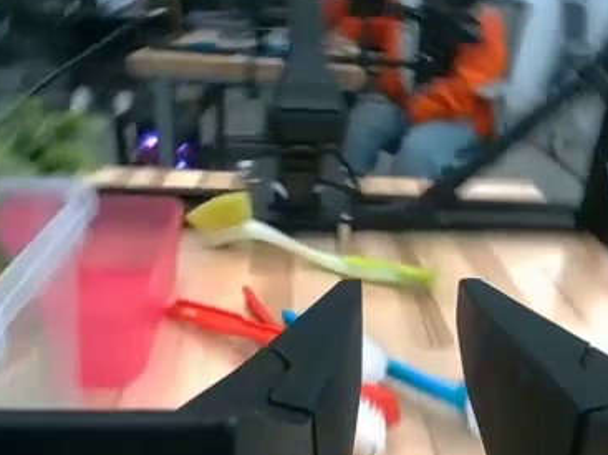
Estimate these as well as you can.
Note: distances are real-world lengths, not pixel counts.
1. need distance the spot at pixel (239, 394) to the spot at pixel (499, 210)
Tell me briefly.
Estimated: 0.617 m.
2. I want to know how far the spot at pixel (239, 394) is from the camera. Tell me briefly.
Roughly 0.064 m.
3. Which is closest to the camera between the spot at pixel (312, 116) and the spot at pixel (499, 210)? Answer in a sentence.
That's the spot at pixel (312, 116).
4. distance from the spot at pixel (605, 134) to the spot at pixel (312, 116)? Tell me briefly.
Just about 0.328 m.
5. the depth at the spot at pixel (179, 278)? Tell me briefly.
Around 0.502 m.
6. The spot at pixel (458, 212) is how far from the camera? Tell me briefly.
Close to 0.617 m.
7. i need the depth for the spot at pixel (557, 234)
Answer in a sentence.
I'd estimate 0.613 m.
